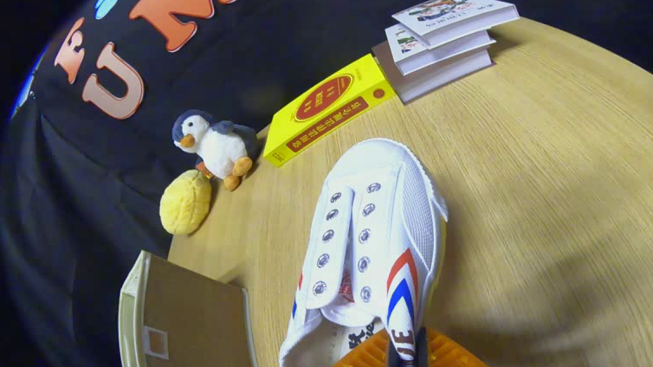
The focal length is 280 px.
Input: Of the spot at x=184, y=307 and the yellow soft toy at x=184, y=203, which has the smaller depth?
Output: spot at x=184, y=307
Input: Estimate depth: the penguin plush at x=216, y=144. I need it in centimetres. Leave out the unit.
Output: 60.5
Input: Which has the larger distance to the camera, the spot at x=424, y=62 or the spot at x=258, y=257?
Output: spot at x=258, y=257
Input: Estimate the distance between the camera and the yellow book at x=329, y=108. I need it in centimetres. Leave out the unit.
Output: 47.0
